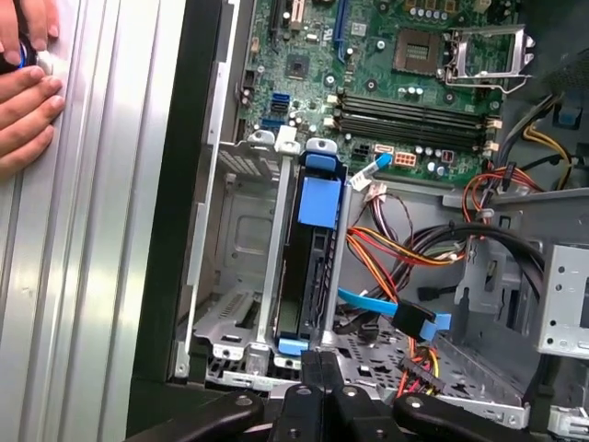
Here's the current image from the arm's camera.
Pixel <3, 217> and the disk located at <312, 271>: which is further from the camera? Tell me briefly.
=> pixel <3, 217>
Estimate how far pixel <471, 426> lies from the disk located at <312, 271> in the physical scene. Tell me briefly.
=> Estimated: 12.4 centimeters.
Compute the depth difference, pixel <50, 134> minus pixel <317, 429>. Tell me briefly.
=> Depth difference is 27.2 centimeters.
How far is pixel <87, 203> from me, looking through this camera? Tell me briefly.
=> It's 36.5 centimeters away.
